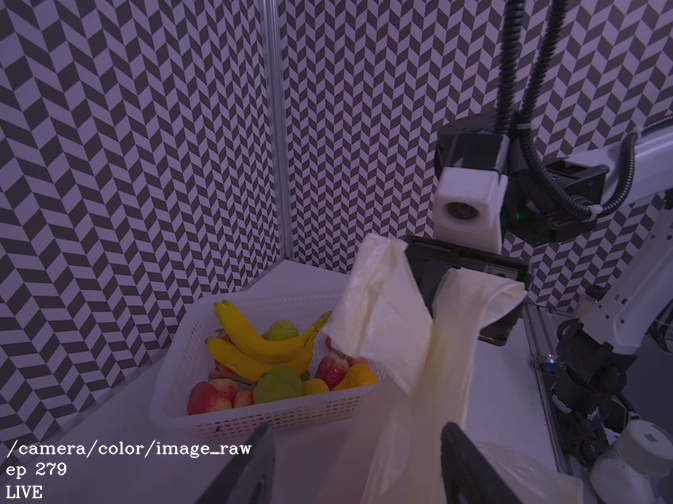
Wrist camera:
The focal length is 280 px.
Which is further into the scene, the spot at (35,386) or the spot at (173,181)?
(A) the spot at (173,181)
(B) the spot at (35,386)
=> A
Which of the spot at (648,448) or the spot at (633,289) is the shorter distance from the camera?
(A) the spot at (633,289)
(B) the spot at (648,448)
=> B
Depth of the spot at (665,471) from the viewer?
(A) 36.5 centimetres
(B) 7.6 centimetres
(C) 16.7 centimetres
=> A
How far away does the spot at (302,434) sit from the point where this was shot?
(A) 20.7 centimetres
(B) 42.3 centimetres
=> B
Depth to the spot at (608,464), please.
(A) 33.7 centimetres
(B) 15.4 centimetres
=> A
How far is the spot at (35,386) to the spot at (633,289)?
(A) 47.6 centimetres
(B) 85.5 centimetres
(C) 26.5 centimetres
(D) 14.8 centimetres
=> B
